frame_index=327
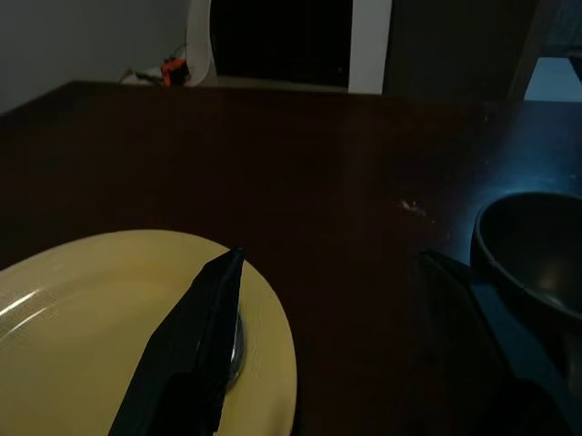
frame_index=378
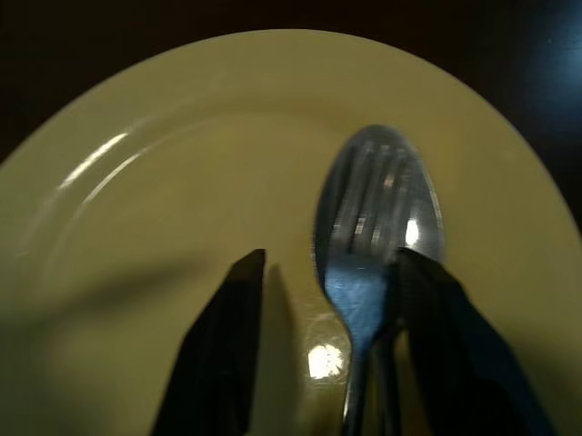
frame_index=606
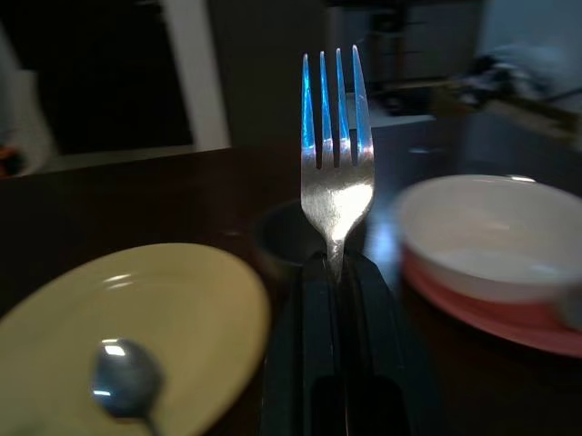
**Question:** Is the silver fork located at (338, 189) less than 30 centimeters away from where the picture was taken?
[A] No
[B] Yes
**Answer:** B

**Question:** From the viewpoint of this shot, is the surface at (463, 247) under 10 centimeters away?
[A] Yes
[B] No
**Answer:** B

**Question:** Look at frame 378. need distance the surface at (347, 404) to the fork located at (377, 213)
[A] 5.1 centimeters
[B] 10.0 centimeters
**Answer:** A

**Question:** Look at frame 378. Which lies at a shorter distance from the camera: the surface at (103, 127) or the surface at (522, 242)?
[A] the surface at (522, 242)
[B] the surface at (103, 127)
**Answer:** A

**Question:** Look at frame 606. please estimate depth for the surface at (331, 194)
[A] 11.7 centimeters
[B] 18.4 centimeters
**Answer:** A

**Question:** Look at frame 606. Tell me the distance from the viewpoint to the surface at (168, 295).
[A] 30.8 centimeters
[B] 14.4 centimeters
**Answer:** A

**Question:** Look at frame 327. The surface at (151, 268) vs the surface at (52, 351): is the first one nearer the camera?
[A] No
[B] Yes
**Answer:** A

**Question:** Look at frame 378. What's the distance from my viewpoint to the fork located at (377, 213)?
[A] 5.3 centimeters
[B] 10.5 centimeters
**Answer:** B

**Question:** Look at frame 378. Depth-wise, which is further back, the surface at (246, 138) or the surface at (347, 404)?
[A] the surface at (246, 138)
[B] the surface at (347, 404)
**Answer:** A

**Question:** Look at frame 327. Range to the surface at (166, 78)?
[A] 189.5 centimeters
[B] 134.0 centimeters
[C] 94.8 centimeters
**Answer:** B

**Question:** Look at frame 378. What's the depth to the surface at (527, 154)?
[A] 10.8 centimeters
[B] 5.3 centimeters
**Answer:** A

